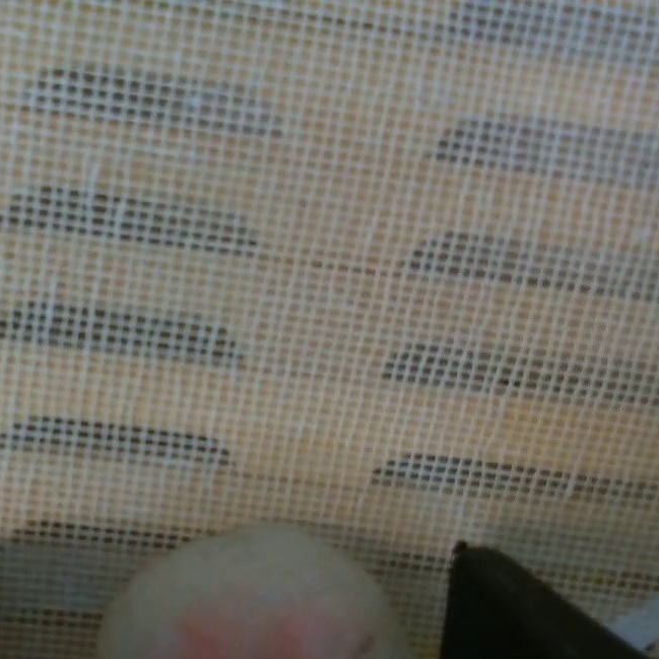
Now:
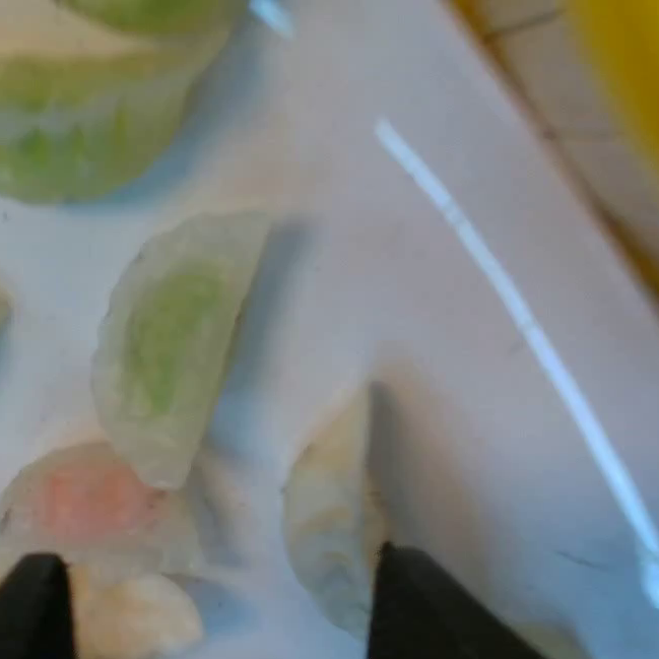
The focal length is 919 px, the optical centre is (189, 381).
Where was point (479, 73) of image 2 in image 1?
out of view
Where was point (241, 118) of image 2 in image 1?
out of view
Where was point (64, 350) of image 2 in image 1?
out of view
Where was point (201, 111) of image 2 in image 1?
out of view
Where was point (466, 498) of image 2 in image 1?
out of view
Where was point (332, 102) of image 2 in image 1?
out of view
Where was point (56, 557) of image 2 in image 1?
on the gripper
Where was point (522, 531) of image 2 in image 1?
out of view
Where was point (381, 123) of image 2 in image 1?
out of view
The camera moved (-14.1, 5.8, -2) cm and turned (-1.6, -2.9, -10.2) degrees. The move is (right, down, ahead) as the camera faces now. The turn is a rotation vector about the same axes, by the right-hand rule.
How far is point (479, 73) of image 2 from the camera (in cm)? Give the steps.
Same point in image 1: out of view, so can't triangulate
Estimated depth: about 14.4 cm
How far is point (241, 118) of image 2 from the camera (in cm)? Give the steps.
Same point in image 1: out of view, so can't triangulate
Estimated depth: about 16.0 cm
